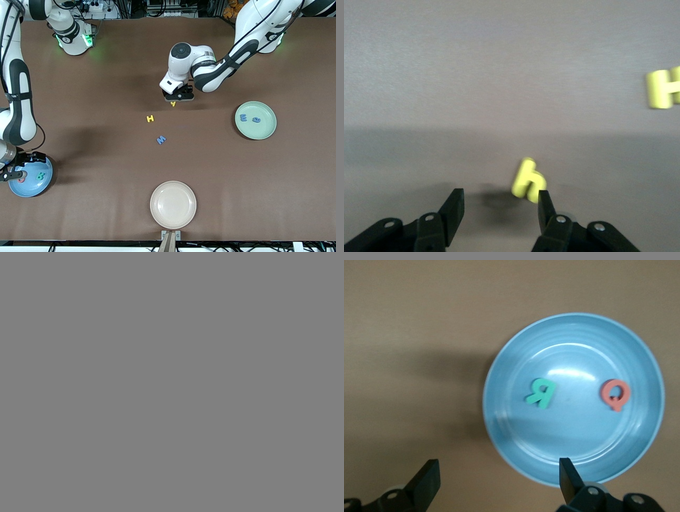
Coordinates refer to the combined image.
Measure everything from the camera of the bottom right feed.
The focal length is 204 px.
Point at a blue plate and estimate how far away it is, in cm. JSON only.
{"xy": [502, 434], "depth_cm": 23.9}
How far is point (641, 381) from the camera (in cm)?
22.8
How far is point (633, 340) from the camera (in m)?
0.212
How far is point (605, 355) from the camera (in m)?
0.233
